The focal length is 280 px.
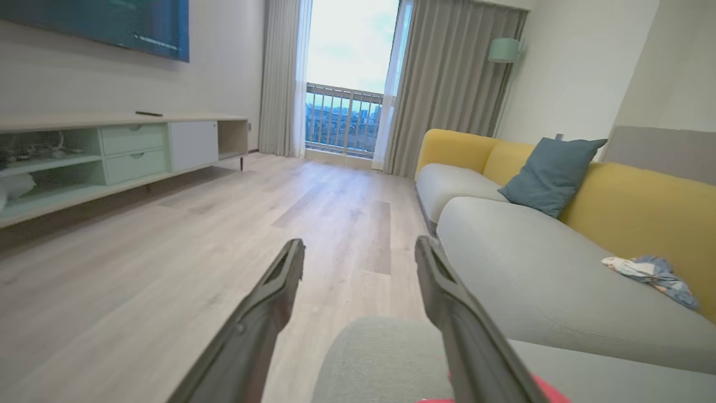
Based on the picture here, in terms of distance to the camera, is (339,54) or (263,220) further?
(339,54)

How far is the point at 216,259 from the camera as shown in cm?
123.4

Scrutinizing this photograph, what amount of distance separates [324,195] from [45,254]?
163.5 centimetres

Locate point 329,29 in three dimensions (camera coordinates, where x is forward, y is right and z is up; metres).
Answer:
(3.441, -0.353, 2.145)

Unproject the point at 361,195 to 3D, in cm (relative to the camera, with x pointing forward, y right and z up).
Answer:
(250.0, 3.8, 5.3)

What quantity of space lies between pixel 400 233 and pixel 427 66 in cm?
244.2

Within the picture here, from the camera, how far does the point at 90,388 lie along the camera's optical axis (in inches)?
25.04

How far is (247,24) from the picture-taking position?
288.7cm

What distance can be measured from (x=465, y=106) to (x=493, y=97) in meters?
0.344

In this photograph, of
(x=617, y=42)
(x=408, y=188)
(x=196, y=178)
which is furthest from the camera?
(x=408, y=188)

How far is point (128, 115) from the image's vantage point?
1524 mm

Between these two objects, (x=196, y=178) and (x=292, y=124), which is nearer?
(x=196, y=178)

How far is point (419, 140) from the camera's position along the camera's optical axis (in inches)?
140.62

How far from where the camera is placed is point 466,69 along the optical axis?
10.823ft

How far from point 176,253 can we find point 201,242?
0.136 m

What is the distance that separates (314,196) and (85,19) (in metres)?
1.633

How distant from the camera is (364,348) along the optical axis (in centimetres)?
44.4

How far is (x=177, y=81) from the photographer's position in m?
2.087

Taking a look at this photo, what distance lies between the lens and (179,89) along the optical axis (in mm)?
2123

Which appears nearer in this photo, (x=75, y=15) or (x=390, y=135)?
(x=75, y=15)

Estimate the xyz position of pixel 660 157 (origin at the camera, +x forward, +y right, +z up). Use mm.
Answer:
(1172, 1332, 196)

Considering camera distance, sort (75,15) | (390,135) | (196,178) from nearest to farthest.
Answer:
(75,15) → (196,178) → (390,135)

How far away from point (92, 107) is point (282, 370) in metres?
1.765
